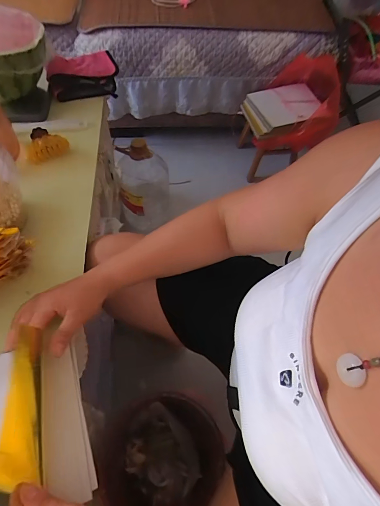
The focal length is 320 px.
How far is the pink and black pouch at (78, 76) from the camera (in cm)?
80.4
